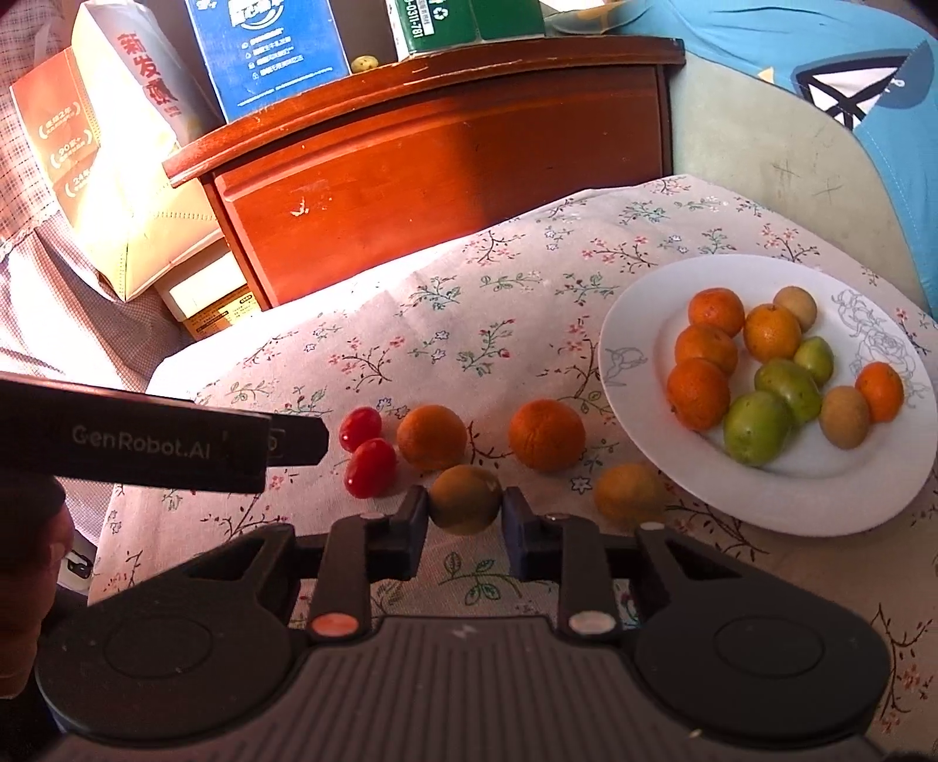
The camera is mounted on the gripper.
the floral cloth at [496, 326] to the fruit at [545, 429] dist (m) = 0.114
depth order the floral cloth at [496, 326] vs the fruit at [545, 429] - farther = floral cloth
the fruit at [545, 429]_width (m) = 0.033
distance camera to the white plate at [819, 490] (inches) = 5.2
